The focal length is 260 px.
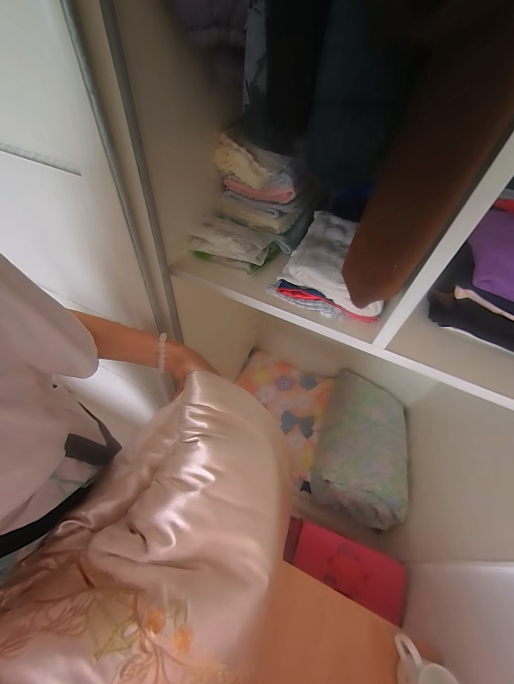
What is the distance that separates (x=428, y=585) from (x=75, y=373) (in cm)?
105.6

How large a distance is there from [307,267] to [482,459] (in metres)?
0.926

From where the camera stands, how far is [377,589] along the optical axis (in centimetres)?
72.8

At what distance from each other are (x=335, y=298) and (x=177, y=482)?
1.140 ft

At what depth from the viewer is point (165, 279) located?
448 mm

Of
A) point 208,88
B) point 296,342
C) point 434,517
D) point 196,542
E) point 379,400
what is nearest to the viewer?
point 196,542

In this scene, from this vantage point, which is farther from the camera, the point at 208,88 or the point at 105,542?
the point at 208,88

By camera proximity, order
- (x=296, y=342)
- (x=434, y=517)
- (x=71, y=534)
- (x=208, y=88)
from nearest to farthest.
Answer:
(x=71, y=534) → (x=208, y=88) → (x=434, y=517) → (x=296, y=342)

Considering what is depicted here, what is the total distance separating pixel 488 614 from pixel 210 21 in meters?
1.241

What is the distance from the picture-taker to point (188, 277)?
480mm

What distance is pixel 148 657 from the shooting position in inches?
8.98

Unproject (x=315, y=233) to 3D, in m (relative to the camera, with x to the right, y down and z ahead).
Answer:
(0.112, -0.209, 0.496)

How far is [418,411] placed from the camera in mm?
1075

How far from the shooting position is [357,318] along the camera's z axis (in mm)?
426

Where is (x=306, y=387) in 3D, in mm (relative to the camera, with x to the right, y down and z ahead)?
(241, 219, 1252)

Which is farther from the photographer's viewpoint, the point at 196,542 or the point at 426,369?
the point at 426,369

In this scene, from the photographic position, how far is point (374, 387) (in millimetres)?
1109

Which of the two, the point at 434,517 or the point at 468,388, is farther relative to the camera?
the point at 434,517

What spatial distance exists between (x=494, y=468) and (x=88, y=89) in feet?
4.049

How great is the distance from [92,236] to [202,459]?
0.388 metres

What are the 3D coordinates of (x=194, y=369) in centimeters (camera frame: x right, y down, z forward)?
(-10.6, 4.7, 43.8)

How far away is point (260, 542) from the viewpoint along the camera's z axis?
311 millimetres

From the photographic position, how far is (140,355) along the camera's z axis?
1.396ft
